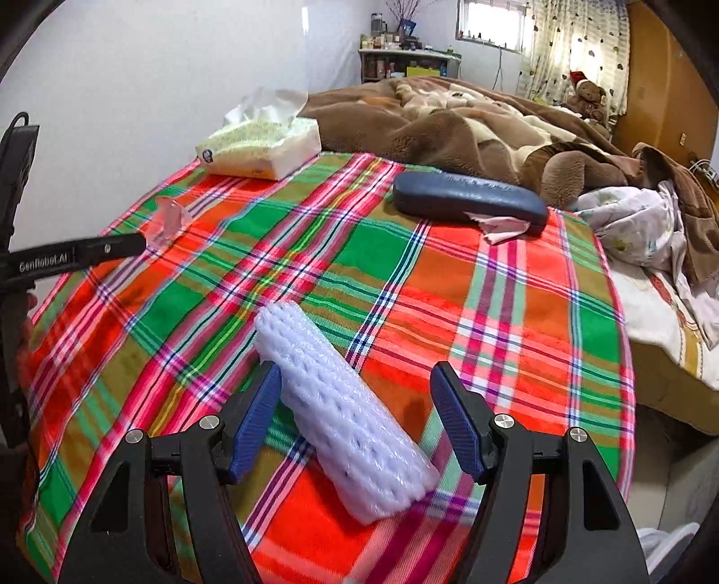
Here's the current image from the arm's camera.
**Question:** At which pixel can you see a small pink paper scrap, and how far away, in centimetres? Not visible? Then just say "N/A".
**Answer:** column 501, row 225, 20 cm

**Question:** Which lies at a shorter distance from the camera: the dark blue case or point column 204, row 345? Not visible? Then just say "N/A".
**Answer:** point column 204, row 345

